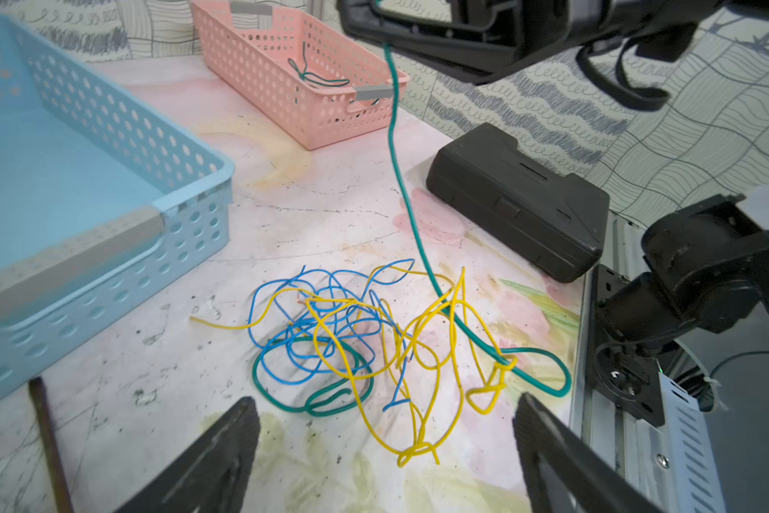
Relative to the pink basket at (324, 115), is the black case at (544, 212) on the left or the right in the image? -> Right
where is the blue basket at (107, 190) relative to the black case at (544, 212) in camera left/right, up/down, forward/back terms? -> Left 0.450 m, then up 0.008 m, then back 0.084 m
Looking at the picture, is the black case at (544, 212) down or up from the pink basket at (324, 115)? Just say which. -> Down
